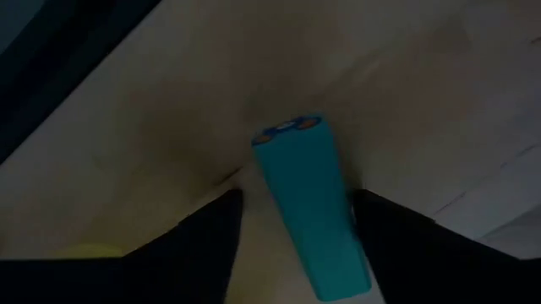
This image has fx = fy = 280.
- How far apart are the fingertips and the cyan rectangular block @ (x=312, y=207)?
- The separation between the fingertips and the cyan rectangular block @ (x=312, y=207) measures 0.9 in.
